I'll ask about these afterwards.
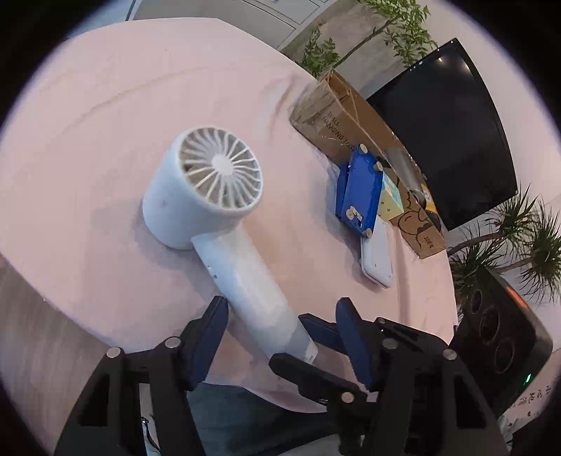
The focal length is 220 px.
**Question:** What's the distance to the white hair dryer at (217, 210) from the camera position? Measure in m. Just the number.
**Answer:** 0.103

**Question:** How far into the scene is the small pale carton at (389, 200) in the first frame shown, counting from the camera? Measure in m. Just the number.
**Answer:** 0.299

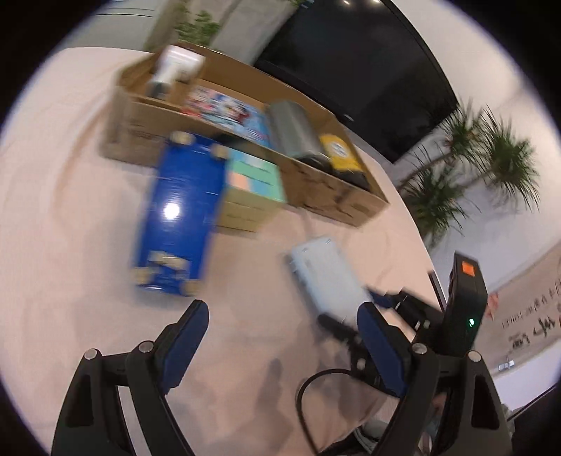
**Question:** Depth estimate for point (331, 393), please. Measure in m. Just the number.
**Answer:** 0.196

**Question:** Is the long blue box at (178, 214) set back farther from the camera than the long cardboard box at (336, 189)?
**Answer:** nope

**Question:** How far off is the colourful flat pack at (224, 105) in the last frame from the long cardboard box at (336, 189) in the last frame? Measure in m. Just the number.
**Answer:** 0.213

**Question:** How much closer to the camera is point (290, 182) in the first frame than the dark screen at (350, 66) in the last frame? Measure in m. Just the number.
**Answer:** 0.458

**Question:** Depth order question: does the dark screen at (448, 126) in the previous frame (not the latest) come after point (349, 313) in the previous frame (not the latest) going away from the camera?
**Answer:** yep

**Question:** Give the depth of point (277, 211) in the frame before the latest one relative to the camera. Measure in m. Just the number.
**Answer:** 0.215

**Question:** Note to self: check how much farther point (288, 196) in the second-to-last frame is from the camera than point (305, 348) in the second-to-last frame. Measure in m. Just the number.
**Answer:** 0.102

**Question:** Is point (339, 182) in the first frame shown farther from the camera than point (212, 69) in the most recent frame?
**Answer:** nope

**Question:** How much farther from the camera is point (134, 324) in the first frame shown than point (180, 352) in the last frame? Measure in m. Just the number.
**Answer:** 0.030

